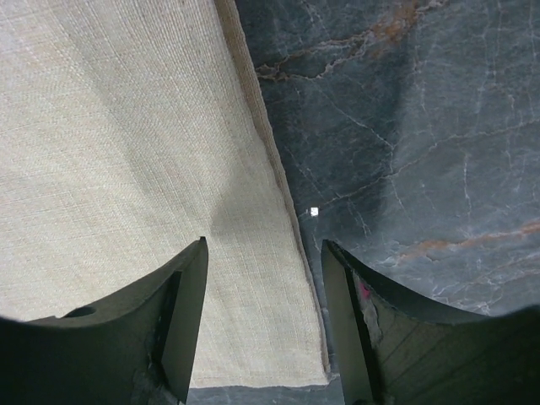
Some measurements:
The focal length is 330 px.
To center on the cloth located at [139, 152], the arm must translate left.
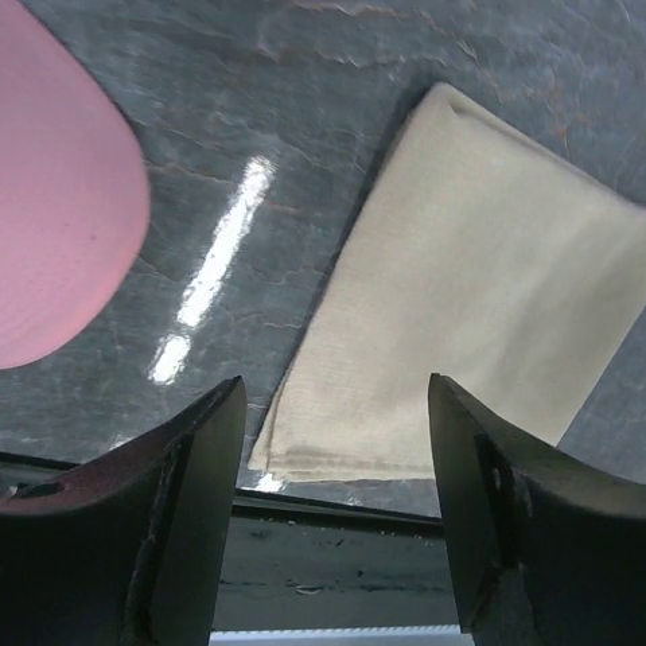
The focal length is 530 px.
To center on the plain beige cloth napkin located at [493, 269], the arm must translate right.
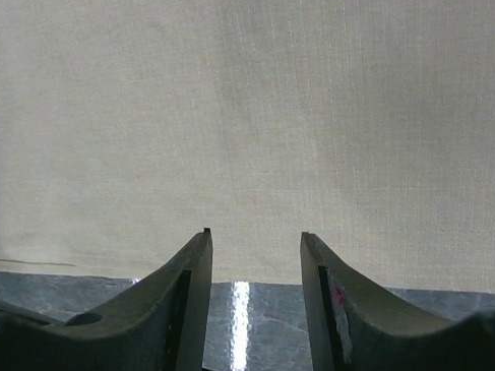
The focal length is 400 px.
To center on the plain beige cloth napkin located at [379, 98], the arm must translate right.
